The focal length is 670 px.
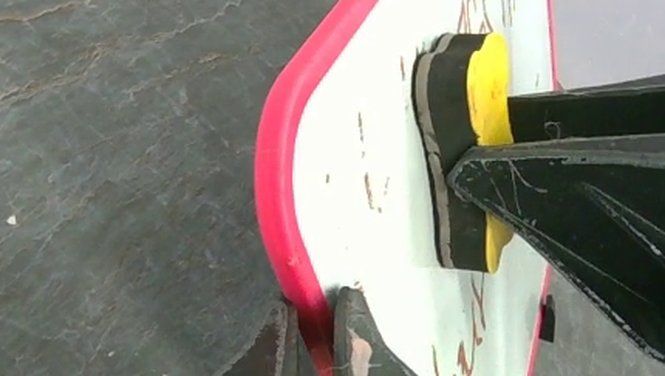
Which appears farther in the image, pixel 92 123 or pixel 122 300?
pixel 92 123

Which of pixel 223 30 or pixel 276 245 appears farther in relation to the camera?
pixel 223 30

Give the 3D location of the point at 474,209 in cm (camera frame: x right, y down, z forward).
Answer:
(4.2, 0.7, 20.2)

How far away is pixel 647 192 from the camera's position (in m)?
0.17

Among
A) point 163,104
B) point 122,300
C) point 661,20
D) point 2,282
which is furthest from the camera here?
point 661,20

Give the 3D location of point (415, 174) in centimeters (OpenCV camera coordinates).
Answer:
(2.3, -0.4, 18.7)

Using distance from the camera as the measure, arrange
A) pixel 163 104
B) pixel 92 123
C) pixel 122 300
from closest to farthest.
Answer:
pixel 122 300
pixel 92 123
pixel 163 104

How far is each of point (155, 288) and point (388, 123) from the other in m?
0.19

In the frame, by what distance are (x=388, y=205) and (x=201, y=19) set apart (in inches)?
11.80

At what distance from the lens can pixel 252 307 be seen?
0.34m

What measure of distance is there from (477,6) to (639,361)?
0.37 metres

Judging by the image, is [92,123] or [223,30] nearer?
[92,123]

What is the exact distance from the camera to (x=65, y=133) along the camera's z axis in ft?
1.08

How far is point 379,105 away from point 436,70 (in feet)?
0.10

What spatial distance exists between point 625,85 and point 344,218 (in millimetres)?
107

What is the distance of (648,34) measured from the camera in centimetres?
64.7

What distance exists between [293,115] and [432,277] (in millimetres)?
94

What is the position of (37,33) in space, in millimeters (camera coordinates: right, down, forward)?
(-155, -81, 352)

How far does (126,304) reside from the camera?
0.986 feet

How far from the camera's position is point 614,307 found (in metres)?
0.18

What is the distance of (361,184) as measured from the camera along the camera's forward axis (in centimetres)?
15.2

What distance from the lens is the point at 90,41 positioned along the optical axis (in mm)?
369

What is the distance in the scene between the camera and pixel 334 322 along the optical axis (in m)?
0.12
